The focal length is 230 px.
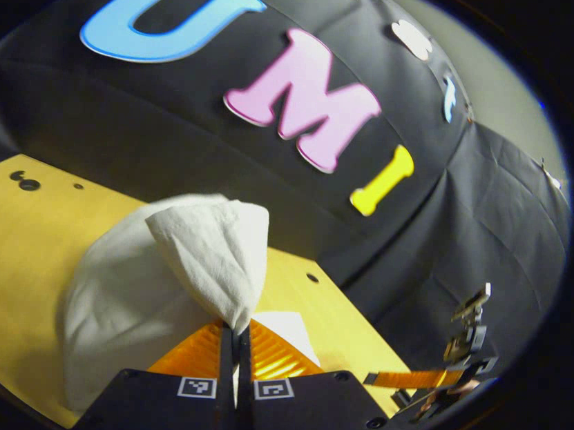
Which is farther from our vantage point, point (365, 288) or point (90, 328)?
point (365, 288)

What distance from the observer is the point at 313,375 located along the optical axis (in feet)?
0.205

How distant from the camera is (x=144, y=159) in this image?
40.4 centimetres

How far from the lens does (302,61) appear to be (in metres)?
0.403

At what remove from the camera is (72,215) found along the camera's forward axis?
0.852ft

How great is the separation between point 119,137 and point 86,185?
0.170 meters

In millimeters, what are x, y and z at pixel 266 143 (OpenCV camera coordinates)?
(-41, -190, 494)

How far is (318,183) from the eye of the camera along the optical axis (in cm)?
62.9

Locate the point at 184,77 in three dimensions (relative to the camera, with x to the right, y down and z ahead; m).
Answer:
(-0.184, -0.318, 0.326)

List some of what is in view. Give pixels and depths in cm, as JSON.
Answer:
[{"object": "trousers", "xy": [212, 259], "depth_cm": 11.3}]

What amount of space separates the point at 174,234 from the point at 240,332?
7.4 centimetres

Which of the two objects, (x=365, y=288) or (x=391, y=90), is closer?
(x=391, y=90)

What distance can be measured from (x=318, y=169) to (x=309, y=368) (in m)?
0.570

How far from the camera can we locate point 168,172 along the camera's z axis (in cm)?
44.7

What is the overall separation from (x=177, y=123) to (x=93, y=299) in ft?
1.339

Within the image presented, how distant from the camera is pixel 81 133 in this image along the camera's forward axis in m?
0.292

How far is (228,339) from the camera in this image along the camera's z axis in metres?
0.094

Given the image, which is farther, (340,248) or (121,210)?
(340,248)
